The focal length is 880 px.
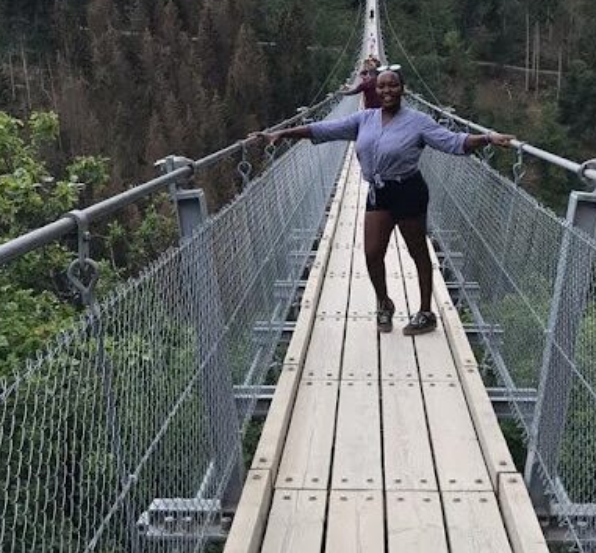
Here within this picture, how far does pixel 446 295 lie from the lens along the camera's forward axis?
13.7ft

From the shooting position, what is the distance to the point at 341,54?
4450cm

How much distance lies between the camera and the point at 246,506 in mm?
2266

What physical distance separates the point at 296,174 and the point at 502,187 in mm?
2028

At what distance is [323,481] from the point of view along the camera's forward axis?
2.54m

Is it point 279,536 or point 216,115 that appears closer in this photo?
point 279,536

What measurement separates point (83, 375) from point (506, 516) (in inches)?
49.9

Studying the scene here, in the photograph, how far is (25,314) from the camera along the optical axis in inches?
279

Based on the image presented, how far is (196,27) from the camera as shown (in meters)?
50.2

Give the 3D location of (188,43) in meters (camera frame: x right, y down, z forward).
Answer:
(-5.54, -11.81, 44.71)

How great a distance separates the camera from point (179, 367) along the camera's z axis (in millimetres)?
2347

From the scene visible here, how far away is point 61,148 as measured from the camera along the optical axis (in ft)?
119

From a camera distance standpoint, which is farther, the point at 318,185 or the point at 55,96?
the point at 55,96

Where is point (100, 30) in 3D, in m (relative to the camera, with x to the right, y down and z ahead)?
(-10.74, -13.41, 48.40)

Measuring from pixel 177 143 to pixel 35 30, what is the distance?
25.6 meters

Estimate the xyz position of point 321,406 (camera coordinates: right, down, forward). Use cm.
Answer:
(8, 45, 306)

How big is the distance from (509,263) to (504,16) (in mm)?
50075

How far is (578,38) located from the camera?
4413cm

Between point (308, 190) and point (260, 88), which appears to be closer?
point (308, 190)

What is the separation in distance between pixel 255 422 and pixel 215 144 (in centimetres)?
3143

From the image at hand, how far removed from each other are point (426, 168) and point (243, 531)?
202 inches

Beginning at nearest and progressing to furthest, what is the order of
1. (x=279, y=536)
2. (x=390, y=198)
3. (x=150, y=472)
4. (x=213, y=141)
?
(x=150, y=472) → (x=279, y=536) → (x=390, y=198) → (x=213, y=141)

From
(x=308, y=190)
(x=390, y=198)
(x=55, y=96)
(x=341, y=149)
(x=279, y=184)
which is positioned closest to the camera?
(x=390, y=198)
